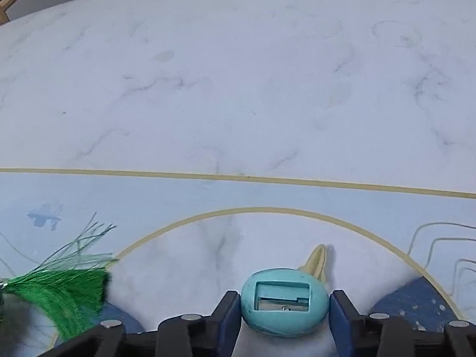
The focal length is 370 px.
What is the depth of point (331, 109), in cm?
24.9
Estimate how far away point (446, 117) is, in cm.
24.0
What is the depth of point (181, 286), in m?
0.194
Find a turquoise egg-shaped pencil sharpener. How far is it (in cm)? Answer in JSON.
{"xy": [283, 302], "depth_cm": 14.7}
